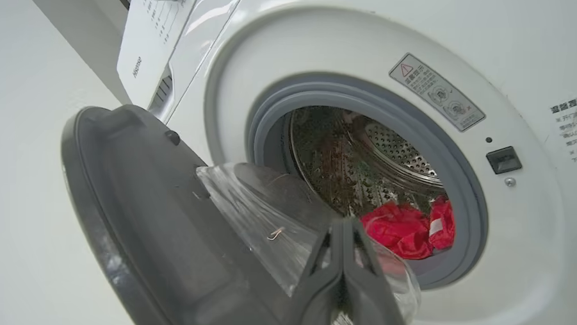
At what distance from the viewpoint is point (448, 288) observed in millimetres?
386

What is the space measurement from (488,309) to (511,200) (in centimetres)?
19.4

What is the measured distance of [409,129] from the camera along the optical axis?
0.272 meters

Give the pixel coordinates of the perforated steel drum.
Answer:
(371, 163)

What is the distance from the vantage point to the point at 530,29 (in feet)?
0.545

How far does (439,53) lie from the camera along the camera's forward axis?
0.720 ft

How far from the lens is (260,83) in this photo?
36.1cm

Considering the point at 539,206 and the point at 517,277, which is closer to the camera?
the point at 539,206

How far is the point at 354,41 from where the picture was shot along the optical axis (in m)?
0.262

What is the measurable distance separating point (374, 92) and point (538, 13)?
0.134m

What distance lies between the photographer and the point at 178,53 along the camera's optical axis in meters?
0.405

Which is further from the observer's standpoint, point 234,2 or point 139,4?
point 139,4

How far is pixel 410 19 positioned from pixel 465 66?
52 millimetres

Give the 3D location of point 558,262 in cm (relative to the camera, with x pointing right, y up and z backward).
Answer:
(25.0, -9.3, -25.2)

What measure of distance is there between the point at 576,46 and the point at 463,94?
7.8cm

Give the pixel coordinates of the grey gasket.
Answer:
(467,202)

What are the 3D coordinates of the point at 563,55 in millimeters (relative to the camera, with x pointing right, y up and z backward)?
(160, 64, -162)

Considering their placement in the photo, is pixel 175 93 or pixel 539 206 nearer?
pixel 539 206

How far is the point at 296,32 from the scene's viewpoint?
293mm
